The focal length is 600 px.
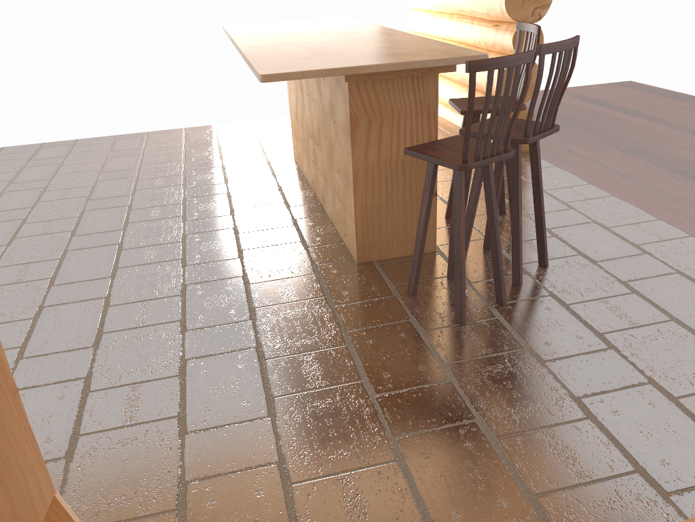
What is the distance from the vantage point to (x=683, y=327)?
118 inches

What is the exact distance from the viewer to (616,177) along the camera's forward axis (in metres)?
5.03

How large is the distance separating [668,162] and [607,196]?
113 centimetres

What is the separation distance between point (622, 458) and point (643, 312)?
114cm

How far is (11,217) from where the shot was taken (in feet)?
16.2

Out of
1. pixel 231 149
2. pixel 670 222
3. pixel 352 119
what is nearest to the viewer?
pixel 352 119

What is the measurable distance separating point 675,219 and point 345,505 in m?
3.30

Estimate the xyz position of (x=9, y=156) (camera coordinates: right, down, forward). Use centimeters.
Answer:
(-375, -116, 669)

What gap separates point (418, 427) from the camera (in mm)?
2458

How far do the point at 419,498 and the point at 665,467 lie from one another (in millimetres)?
912

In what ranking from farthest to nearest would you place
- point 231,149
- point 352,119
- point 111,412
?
point 231,149, point 352,119, point 111,412

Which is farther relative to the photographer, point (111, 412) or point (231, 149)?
point (231, 149)

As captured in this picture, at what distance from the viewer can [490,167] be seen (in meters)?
2.99

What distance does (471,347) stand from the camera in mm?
2940

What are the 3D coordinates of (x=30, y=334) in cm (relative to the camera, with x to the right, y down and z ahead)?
(-173, 40, 327)

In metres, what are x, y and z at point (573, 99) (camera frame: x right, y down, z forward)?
(2.92, -2.08, 7.78)

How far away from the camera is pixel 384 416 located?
2523 mm

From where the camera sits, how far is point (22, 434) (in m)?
0.71

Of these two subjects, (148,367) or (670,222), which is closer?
(148,367)

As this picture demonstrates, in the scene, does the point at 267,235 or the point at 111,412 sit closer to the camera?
the point at 111,412

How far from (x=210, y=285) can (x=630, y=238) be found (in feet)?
8.95

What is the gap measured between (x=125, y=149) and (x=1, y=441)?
21.4 ft

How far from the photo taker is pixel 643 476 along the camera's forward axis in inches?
85.4
